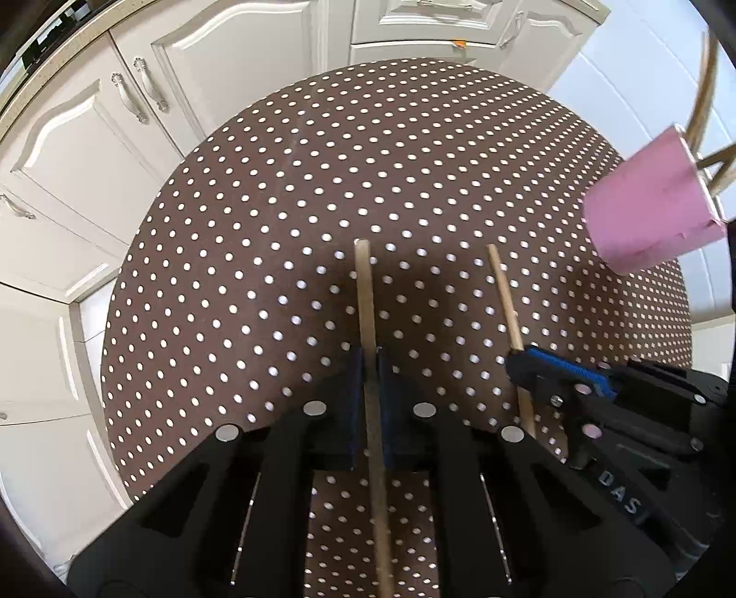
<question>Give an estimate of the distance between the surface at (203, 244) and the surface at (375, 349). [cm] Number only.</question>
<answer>10</answer>
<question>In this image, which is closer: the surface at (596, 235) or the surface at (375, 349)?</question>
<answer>surface at (375, 349)</answer>
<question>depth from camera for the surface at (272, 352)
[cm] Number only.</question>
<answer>12</answer>
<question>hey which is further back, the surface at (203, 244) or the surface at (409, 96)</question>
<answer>surface at (409, 96)</answer>
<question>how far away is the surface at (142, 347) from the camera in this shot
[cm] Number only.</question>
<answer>12</answer>
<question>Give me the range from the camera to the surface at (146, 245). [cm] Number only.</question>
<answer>13</answer>
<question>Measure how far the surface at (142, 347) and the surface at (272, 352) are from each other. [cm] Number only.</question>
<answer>8</answer>
